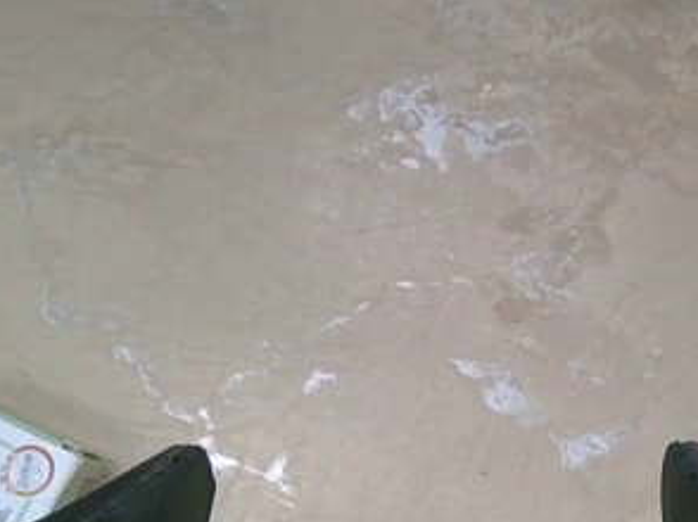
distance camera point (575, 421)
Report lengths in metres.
Approximately 0.352 metres
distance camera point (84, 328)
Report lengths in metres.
Approximately 0.379 metres
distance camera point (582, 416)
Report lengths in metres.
Approximately 0.352 metres
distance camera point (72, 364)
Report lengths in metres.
Approximately 0.375 metres
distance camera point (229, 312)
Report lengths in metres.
Approximately 0.377 metres
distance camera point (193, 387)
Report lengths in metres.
Approximately 0.368 metres
